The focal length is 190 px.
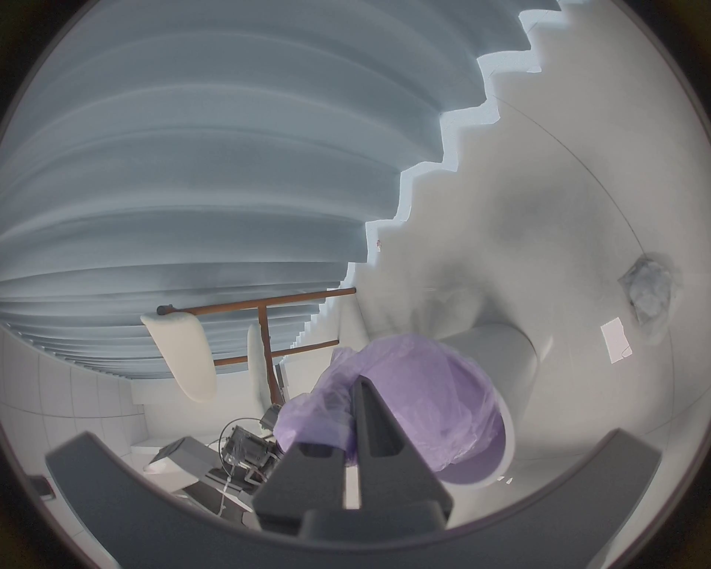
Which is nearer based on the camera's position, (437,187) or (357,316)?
(437,187)

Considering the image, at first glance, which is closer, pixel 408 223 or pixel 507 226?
pixel 507 226

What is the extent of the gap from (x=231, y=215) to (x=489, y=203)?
0.590 metres

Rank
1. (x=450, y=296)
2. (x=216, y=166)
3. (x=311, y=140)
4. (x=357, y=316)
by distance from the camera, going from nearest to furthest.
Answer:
(x=216, y=166) → (x=311, y=140) → (x=450, y=296) → (x=357, y=316)

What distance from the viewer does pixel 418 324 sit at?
1.696 ft

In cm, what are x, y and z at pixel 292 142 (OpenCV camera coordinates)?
(-13.1, -29.9, 33.7)

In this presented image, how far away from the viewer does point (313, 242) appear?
55.7 cm

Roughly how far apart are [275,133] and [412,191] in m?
0.369

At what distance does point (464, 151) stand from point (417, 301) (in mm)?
392

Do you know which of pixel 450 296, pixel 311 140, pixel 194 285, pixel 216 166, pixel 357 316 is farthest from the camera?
pixel 357 316

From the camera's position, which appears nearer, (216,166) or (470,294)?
(216,166)

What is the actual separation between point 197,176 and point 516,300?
656 millimetres

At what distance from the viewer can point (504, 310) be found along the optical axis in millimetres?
323

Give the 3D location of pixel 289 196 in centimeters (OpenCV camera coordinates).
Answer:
(-14.0, -19.1, 38.1)

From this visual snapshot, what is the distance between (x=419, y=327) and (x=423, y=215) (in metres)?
0.303

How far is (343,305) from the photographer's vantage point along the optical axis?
0.875 m

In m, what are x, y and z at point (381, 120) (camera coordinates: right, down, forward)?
(0.051, -0.313, 0.297)

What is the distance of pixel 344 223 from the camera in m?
0.605

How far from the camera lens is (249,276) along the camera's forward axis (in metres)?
0.606

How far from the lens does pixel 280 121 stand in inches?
11.42

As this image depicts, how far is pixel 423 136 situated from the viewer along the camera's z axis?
0.340 m

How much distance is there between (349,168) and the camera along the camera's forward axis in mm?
418

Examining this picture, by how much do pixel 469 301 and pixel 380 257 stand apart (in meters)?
0.329
